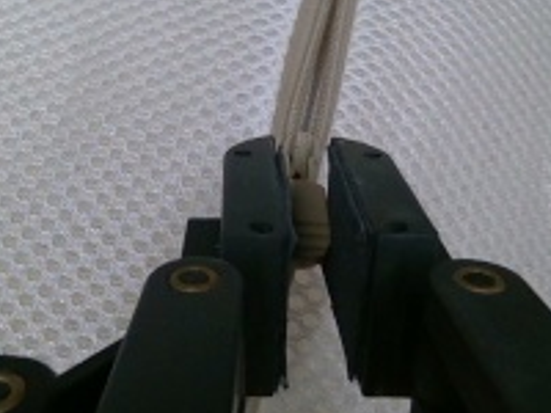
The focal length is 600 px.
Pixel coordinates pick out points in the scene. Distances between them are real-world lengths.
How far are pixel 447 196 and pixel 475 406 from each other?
9.3 centimetres

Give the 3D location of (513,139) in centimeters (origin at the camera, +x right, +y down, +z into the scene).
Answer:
(6.2, -1.8, 15.7)

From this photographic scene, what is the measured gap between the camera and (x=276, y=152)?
0.11 meters

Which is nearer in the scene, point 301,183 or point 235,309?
point 235,309

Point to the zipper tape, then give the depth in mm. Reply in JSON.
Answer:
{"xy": [334, 12], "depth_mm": 156}

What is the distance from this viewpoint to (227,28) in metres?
0.15

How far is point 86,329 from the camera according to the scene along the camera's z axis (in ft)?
0.42

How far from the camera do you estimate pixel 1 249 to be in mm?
132

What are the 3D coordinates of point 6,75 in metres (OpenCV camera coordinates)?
(-0.066, -0.032, 0.143)

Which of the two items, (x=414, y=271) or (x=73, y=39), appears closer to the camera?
(x=414, y=271)

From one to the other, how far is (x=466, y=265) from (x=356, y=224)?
1.7 centimetres

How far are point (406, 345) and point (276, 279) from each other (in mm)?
21

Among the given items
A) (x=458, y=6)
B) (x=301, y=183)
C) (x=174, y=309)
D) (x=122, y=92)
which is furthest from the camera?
(x=458, y=6)

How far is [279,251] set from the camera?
0.271 ft

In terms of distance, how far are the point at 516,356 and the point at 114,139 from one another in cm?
10.7

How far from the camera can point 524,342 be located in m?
0.07

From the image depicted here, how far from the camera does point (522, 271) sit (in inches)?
5.80

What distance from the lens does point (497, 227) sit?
15.0 centimetres
